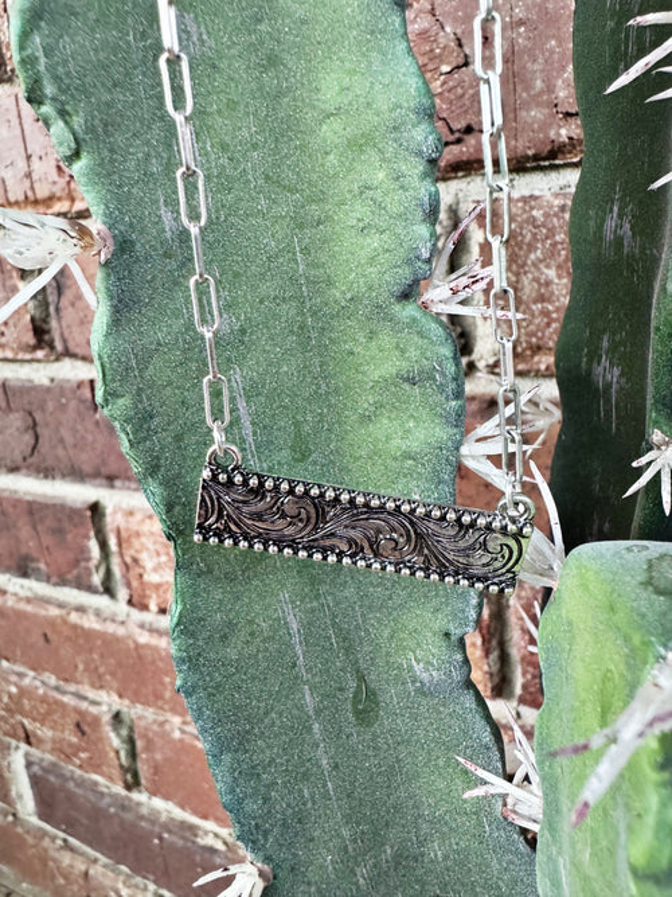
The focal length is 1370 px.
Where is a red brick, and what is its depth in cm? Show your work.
Pixel: (539, 276)
Opposite edges: (536, 373), (542, 197)
Size in pixels = √((542 − 536)² + (373 − 197)²) = 176 px
Actual size ≈ 5.7 cm
Depth = focal length × actual size ÷ size in pixels = 1370 × 5.7 ÷ 176 = 44.4 cm
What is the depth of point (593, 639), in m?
0.306
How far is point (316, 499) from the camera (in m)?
0.340
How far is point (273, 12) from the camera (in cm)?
33.9
